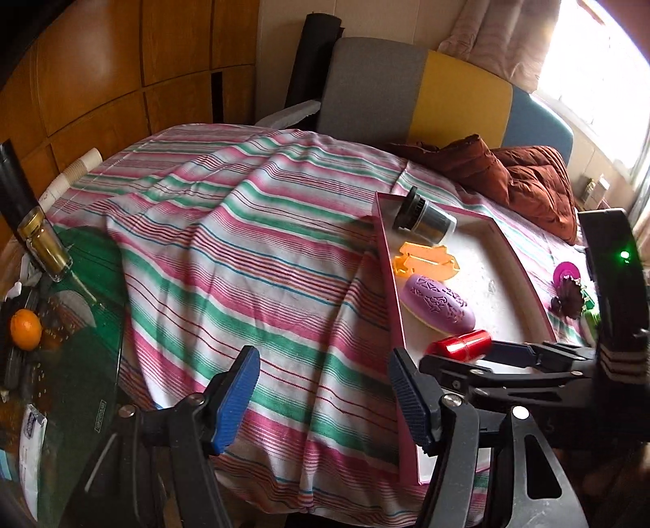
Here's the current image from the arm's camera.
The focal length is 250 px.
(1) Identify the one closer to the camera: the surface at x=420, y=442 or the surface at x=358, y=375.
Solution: the surface at x=420, y=442
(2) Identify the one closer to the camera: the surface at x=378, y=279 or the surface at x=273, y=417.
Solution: the surface at x=273, y=417
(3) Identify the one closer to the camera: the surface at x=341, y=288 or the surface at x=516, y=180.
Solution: the surface at x=341, y=288
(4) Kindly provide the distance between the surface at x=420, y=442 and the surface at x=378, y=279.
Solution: about 6.9 inches
